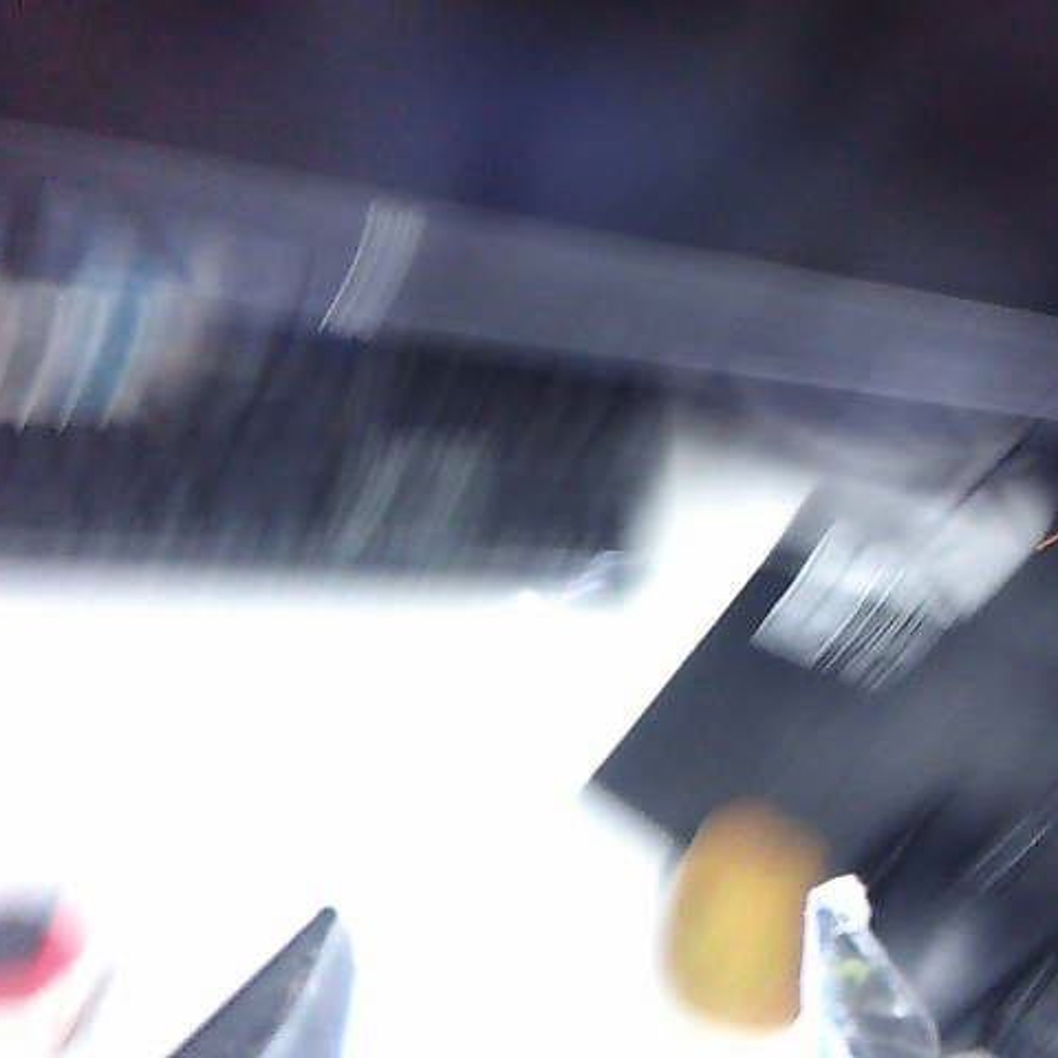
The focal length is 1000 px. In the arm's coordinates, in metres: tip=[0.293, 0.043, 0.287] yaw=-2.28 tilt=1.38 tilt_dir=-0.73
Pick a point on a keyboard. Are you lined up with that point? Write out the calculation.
Keyboard: at (285, 474)
Spot straight below the gripper: below the picture
Gap right in the picture: about -0.153 m
Gap up in the picture: about 0.301 m
Picture right, in the arm's axes = (cos(yaw), sin(yaw)) = (cos(-2.28), sin(-2.28)) = (-0.651, -0.759)
Picture up, in the arm's axes = (-sin(yaw), cos(yaw)) = (0.759, -0.651)
Move = gap right * picture right + gap up * picture up = -0.153 * (-0.651, -0.759) + 0.301 * (0.759, -0.651) = (0.328, -0.080) m
Goal = tip + move = (0.293, 0.043) + (0.328, -0.080) = (0.621, -0.037) m
Length of the move = sqrt(0.328^2 + (-0.080)^2) = 0.338 m
Lined up (within 0.02 m)? 0.338 >= 0.02, so no
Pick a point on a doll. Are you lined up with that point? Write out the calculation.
Doll: at (9, 937)
Spot straight below the gripper: below the picture
Gap right in the picture: about -0.172 m
Gap up in the picture: about 0.088 m
Picture right, in the arm's axes = (cos(yaw), sin(yaw)) = (cos(-2.28), sin(-2.28)) = (-0.651, -0.759)
Picture up, in the arm's axes = (-sin(yaw), cos(yaw)) = (0.759, -0.651)
Move = gap right * picture right + gap up * picture up = -0.172 * (-0.651, -0.759) + 0.088 * (0.759, -0.651) = (0.179, 0.073) m
Goal = tip + move = (0.293, 0.043) + (0.179, 0.073) = (0.472, 0.116) m
Length of the move = sqrt(0.179^2 + 0.073^2) = 0.193 m
Lined up (within 0.02 m)? 0.193 >= 0.02, so no
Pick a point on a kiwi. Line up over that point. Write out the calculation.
Kiwi: at (735, 915)
Spot straight below the gripper: below the picture
Gap right in the picture: about 0.046 m
Gap up in the picture: about 0.104 m
Picture right, in the arm's axes = (cos(yaw), sin(yaw)) = (cos(-2.28), sin(-2.28)) = (-0.651, -0.759)
Picture up, in the arm's axes = (-sin(yaw), cos(yaw)) = (0.759, -0.651)
Move = gap right * picture right + gap up * picture up = 0.046 * (-0.651, -0.759) + 0.104 * (0.759, -0.651) = (0.049, -0.103) m
Goal = tip + move = (0.293, 0.043) + (0.049, -0.103) = (0.342, -0.060) m
Length of the move = sqrt(0.049^2 + (-0.103)^2) = 0.114 m
Lined up already (within 0.02 m)? 0.114 >= 0.02, so no
